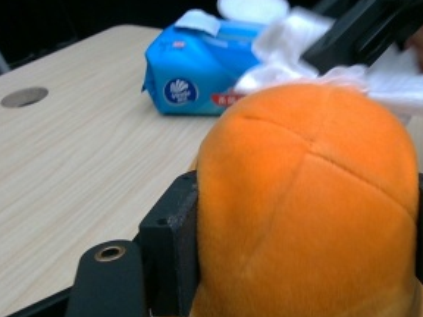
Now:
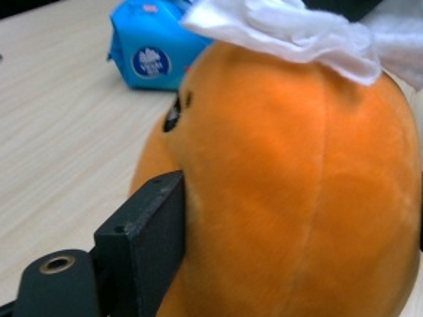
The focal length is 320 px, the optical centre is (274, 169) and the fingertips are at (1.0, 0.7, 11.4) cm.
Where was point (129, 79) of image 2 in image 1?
[161, 107]
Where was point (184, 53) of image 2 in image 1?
[211, 83]
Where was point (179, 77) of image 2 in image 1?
[207, 102]
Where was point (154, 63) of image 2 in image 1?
[184, 92]
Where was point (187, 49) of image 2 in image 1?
[213, 79]
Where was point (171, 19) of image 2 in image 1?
[197, 54]
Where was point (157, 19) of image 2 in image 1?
[185, 54]
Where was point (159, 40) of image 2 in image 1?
[187, 72]
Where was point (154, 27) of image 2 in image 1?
[183, 60]
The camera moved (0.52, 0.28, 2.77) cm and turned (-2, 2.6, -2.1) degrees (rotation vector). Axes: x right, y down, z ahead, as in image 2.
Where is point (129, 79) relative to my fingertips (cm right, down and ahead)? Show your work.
In image 1: (161, 107)
Lens distortion: small
Corrected for the turn = (161, 107) rotated by (2, -2.6, 2.1) degrees = (146, 90)
Parallax in x = 146 − 129 = 17 px
Pixels from centre = 146 − 274 = -128 px
Depth = (focal length × move right − pixels from centre × move ahead) / parallax = (320 × 0.52 − (-128) × 2.77) / 17 = (166.4 − (-354.56)) / 17 = 520.96 / 17 = 30.6 cm
Right of the camera = (x − centre x) × depth / focal length = (129 − 274) × 30.6 / 320 = -13.9 cm
Down from the camera = (y − centre y) × depth / focal length = (79 − 169) × 30.6 / 320 = -8.6 cm
From the fingertips = (right, down, depth) − fingertips = (-13.9, -8.6, 30.6) − (1.0, 0.7, 11.4) = (-14.9, -9.3, 19.2) cm
Between the fingers? no
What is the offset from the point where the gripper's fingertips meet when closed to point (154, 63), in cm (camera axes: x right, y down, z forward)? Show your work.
In image 1: (184, 92)
Lens distortion: small
Corrected for the turn = (184, 92) rotated by (2, -2.6, 2.1) degrees = (170, 75)
Parallax in x = 170 − 154 = 16 px
Pixels from centre = 170 − 274 = -104 px
Depth = (focal length × move right − pixels from centre × move ahead) / parallax = (320 × 0.52 − (-104) × 2.77) / 16 = (166.4 − (-288.08)) / 16 = 454.48 / 16 = 28.4 cm
Right of the camera = (x − centre x) × depth / focal length = (154 − 274) × 28.4 / 320 = -10.7 cm
Down from the camera = (y − centre y) × depth / focal length = (63 − 169) × 28.4 / 320 = -9.4 cm
From the fingertips = (right, down, depth) − fingertips = (-10.7, -9.4, 28.4) − (1.0, 0.7, 11.4) = (-11.7, -10.1, 17.0) cm
Between the fingers? no
